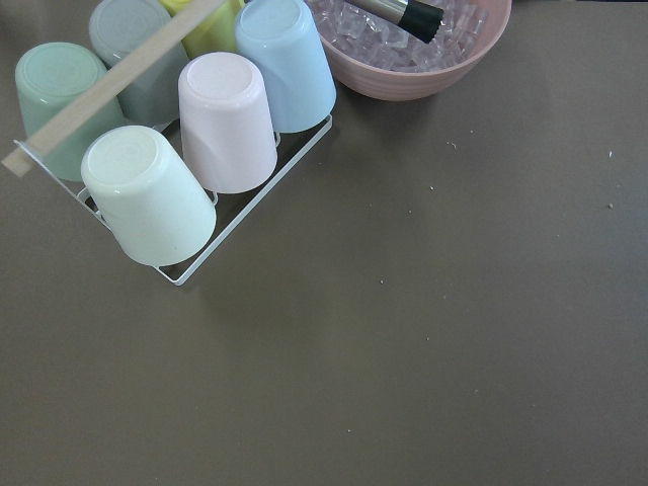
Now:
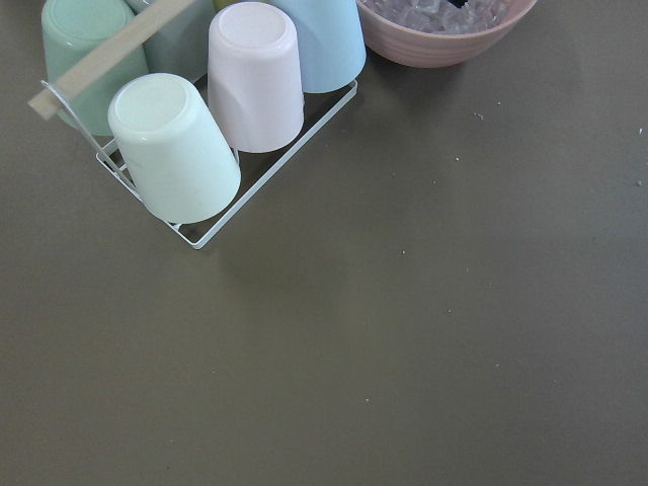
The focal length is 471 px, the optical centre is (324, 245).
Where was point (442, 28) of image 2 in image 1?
[412, 62]
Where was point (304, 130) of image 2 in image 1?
[279, 166]
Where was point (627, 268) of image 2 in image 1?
[601, 291]
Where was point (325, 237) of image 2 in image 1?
[304, 269]
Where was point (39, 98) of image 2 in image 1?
[13, 157]
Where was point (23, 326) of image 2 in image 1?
[8, 368]
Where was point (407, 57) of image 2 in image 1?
[378, 92]
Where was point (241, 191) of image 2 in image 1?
[218, 230]
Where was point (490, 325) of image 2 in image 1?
[468, 352]
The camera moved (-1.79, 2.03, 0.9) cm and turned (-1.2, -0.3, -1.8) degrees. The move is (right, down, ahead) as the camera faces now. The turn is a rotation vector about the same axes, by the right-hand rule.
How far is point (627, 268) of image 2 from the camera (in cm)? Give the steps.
Match in image 1: (601, 291)
Lens distortion: small
With the camera's turn undone = (601, 291) rotated by (1.2, 0.3, 1.8) degrees = (602, 290)
Parallax in x = 602 - 627 = -25 px
Pixels from centre = 602 - 324 = 278 px
Depth = (focal length × move right - pixels from centre × move ahead) / parallax = (471 × (-1.79) - 278 × 0.9) / (-25) = (-843.09 - 250.2) / (-25) = -1093.29 / (-25) = 43.7 cm
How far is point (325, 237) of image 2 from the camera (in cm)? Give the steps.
Match in image 1: (304, 269)
Lens distortion: small
With the camera's turn undone = (304, 269) rotated by (1.2, 0.3, 1.8) degrees = (306, 259)
Parallax in y = 259 - 237 = 22 px
Pixels from centre = 259 - 245 = 14 px
Depth = (focal length × move down - pixels from centre × move ahead) / parallax = (471 × 2.03 - 14 × 0.9) / 22 = (956.13 - 12.6) / 22 = 943.53 / 22 = 42.9 cm
